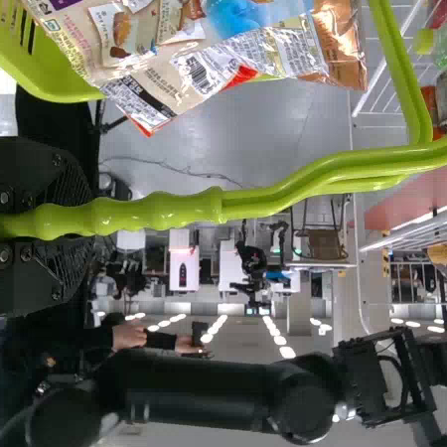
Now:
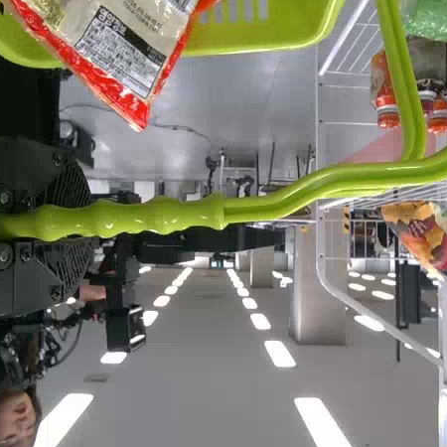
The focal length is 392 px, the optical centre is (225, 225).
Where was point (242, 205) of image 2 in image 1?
moved
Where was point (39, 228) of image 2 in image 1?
moved
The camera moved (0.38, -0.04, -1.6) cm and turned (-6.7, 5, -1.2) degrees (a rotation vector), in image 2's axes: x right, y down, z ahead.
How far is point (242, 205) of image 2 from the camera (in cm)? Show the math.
Same point in image 1: it moved, so can't triangulate
Estimated depth ≈ 15.5 cm
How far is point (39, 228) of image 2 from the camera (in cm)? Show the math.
Same point in image 1: it moved, so can't triangulate
Estimated depth ≈ 14.9 cm
